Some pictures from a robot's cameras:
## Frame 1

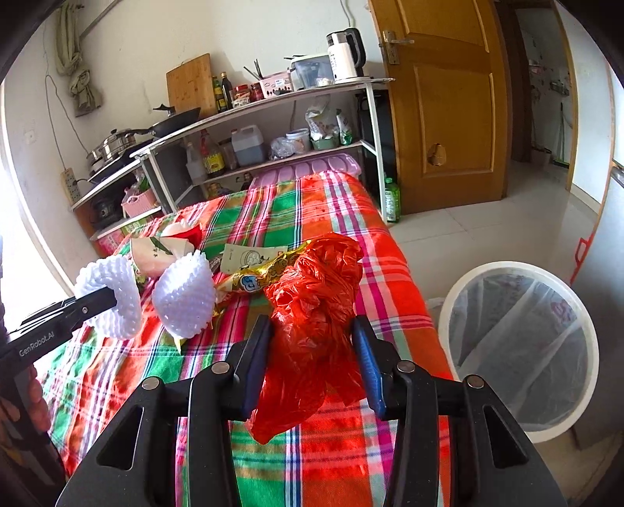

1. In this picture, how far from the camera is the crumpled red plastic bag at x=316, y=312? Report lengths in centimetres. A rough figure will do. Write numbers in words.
Eleven centimetres
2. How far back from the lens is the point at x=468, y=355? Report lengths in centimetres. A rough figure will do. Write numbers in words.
Thirty-three centimetres
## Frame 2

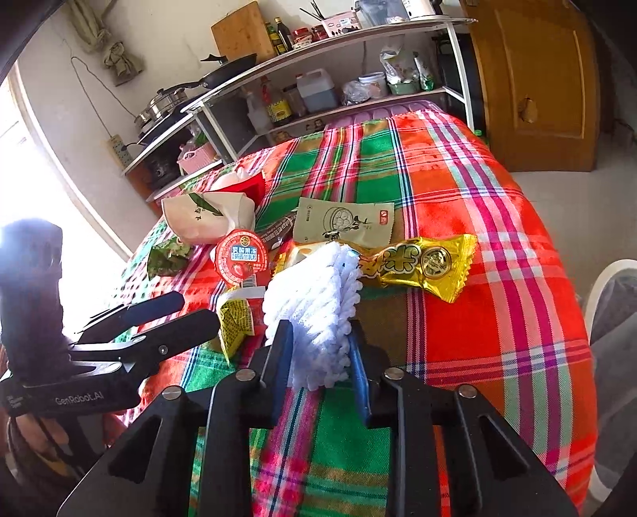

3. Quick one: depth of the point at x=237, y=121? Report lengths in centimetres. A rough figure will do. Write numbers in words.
One hundred centimetres
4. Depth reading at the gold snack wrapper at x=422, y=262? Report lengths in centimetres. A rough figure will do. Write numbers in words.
Twelve centimetres
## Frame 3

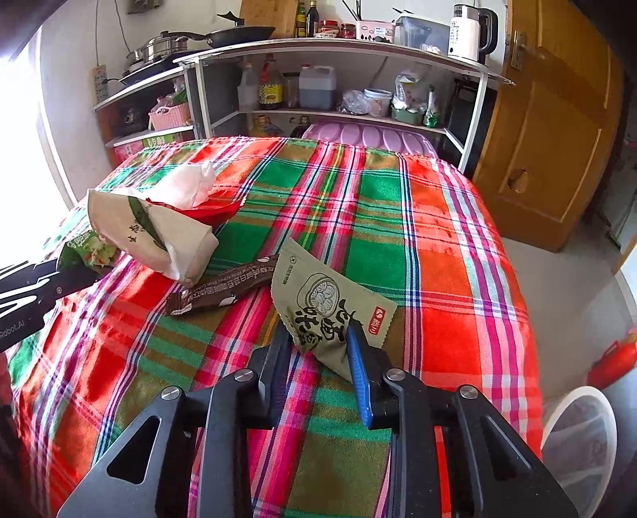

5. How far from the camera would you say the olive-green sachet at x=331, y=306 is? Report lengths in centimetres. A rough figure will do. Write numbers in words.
Thirteen centimetres
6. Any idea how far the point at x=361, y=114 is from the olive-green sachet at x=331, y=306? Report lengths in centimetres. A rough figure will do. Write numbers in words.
One hundred six centimetres
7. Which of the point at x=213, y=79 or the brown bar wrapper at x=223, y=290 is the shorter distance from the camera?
The brown bar wrapper at x=223, y=290
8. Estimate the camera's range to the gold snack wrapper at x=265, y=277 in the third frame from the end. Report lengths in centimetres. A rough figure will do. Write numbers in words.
Twenty-two centimetres
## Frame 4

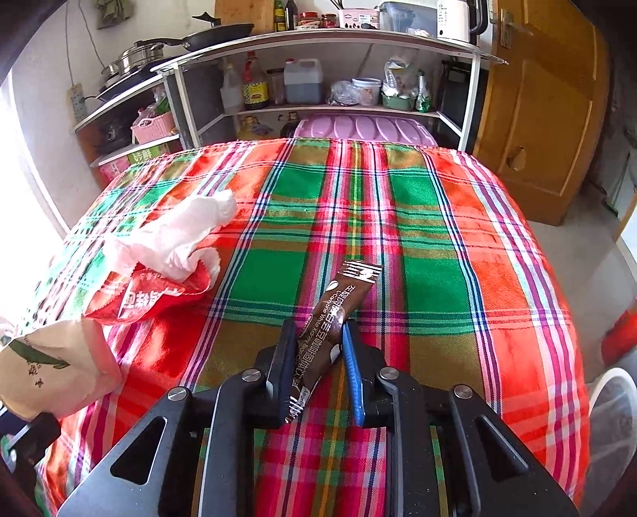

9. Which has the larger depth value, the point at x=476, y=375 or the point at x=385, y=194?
The point at x=385, y=194
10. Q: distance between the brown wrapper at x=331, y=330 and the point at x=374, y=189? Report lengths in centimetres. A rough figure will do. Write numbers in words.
Fifteen centimetres
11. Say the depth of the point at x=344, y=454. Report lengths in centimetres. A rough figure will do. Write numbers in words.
Nine centimetres
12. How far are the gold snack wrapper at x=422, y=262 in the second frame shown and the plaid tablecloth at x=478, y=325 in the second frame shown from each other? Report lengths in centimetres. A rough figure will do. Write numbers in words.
Five centimetres
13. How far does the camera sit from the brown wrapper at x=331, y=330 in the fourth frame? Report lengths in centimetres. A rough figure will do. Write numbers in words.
Twelve centimetres
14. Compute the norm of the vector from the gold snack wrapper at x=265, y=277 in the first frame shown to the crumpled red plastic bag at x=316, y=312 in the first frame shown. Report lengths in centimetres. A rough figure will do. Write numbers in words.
Twelve centimetres
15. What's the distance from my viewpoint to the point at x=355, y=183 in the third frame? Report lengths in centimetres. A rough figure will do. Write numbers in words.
Twenty-five centimetres
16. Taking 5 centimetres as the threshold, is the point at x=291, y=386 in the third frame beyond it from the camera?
Yep
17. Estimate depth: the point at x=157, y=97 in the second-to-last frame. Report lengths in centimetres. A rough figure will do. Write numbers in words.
Seventy-five centimetres
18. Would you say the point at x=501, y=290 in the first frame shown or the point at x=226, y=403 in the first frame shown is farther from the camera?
The point at x=501, y=290 in the first frame shown
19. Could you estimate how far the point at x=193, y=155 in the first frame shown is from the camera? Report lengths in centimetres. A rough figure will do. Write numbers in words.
One hundred eleven centimetres
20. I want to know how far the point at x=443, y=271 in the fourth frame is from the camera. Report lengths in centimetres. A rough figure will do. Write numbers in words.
Fifteen centimetres
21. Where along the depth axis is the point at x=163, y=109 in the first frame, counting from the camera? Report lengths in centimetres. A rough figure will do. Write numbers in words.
Seventy-eight centimetres
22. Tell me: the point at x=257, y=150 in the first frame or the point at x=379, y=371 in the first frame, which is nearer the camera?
The point at x=379, y=371 in the first frame
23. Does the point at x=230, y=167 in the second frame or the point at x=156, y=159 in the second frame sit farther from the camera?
The point at x=156, y=159 in the second frame
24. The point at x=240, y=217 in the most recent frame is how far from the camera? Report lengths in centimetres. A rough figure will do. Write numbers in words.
Nineteen centimetres
